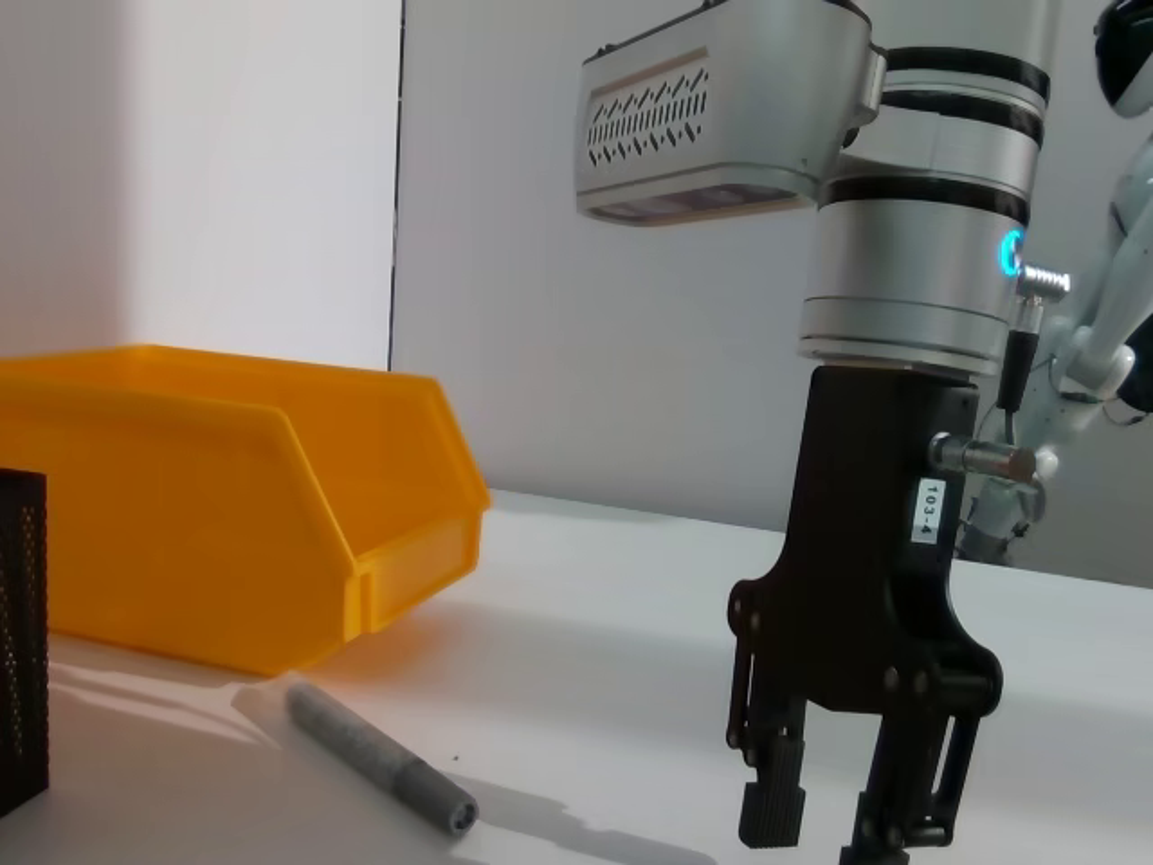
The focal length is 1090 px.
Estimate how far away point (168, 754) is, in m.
0.404
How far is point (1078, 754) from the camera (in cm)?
45.4
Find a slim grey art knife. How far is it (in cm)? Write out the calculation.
Position in the image: (377, 755)
Opposite edges: (366, 777), (392, 739)
Size in the image = √((392 - 366)² + (777 - 739)²) = 46 px
Real size ≈ 1.6 cm
Distance = focal length · real size / size in the image = 1090 · 1.6 / 46 = 37.9 cm
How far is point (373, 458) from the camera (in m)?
0.568
